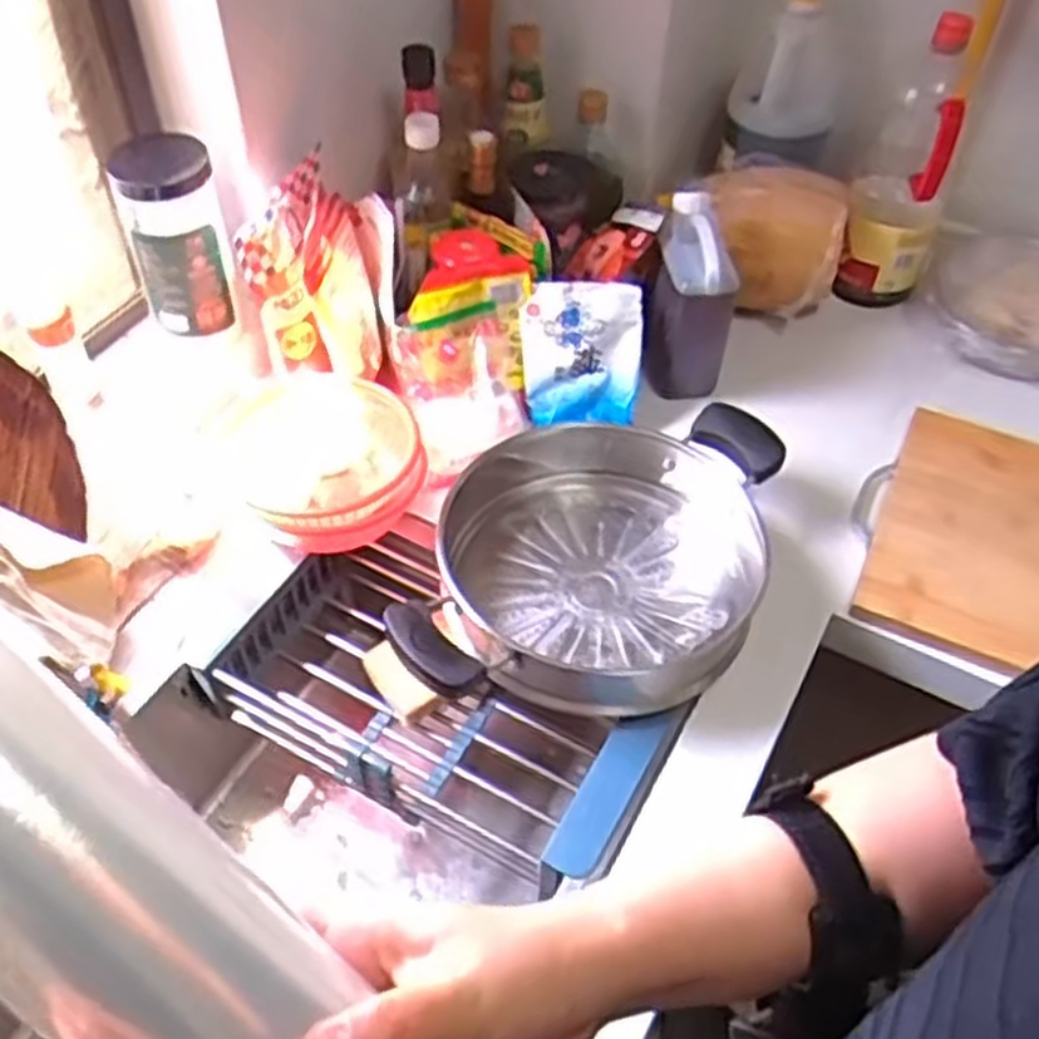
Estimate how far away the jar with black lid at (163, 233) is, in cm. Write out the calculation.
Edges: (151, 132), (202, 337)
Actual size ≈ 18.6 cm
Size in pixels = sqrt((202 - 151)^2 + (337 - 132)^2) = 211 px
Focal length ≈ 990 px
Depth = focal length * actual size / size in pixels = 990 * 18.6 / 211 = 87.3 cm
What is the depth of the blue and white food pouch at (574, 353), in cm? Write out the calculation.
Edges: (581, 282), (581, 423)
Actual size ≈ 13.5 cm
Size in pixels = 423 - 282 = 141 px
Depth = focal length * actual size / size in pixels = 990 * 13.5 / 141 = 94.8 cm
